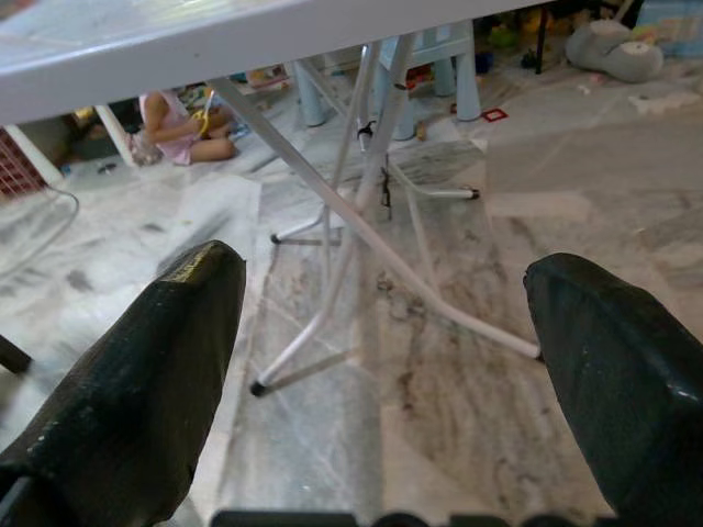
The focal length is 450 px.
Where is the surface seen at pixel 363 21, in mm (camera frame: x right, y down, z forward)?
(9, -189, 349)

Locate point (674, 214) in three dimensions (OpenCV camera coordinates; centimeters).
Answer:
(79.4, -11.3, 108.6)

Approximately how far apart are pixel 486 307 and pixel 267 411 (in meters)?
0.526

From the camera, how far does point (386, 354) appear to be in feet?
3.190

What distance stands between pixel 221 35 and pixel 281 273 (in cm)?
91.5

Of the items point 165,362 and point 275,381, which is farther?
point 275,381

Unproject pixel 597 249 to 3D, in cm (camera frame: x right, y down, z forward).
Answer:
(58.1, -2.5, 105.0)

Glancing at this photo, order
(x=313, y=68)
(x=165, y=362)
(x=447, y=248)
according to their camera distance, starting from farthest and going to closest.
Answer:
(x=447, y=248) > (x=313, y=68) > (x=165, y=362)

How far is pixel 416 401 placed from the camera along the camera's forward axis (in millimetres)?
883

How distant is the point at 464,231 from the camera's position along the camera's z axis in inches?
46.91

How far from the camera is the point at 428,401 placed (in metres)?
0.877

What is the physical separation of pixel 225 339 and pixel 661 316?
7.5cm

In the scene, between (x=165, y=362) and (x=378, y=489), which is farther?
(x=378, y=489)

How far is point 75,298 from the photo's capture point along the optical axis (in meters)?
1.339

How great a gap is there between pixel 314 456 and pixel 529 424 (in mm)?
405

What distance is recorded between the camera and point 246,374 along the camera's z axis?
101.0cm

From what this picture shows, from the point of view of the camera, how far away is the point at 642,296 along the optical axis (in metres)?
0.075

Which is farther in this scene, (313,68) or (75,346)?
(75,346)

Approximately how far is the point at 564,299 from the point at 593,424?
0.90 inches

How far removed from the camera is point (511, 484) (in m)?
0.750

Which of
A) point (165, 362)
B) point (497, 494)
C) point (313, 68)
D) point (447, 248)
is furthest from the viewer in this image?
point (447, 248)

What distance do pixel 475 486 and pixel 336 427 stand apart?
0.902 feet

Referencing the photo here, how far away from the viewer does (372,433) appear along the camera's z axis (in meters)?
0.858
